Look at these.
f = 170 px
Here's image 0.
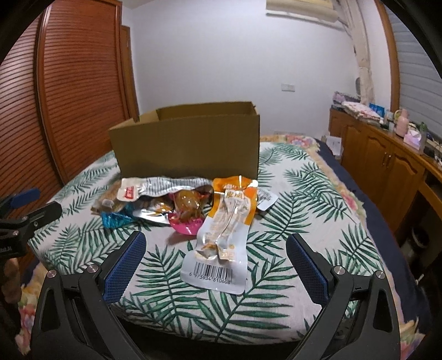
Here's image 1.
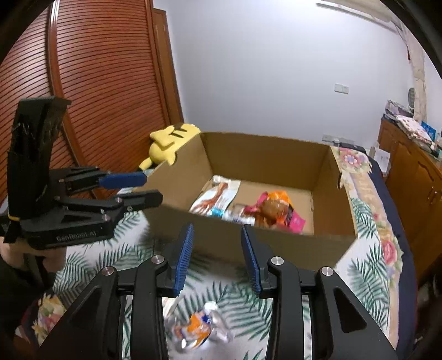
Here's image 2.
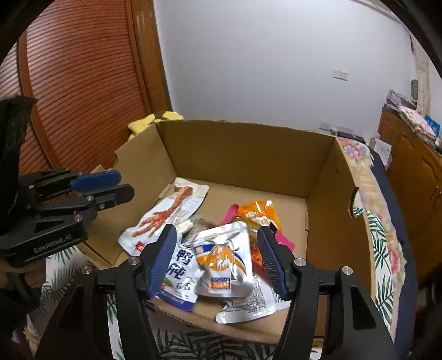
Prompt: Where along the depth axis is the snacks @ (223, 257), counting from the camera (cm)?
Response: 16.3

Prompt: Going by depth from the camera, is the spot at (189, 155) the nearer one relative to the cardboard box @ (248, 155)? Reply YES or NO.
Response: NO

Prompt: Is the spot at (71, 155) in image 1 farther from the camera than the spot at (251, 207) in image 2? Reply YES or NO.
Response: YES

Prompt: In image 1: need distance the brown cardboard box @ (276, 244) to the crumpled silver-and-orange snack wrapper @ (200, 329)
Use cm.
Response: 15.3

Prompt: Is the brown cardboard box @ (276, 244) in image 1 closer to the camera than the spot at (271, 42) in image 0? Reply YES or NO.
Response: YES

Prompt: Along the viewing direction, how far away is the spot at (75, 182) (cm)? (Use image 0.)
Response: 37.0

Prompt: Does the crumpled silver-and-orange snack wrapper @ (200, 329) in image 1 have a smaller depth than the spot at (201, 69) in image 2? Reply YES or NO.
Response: YES

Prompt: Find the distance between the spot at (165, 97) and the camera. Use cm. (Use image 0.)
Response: 194.8

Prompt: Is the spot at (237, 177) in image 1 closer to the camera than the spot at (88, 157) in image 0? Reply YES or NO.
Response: YES

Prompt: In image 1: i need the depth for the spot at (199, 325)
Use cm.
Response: 16.6

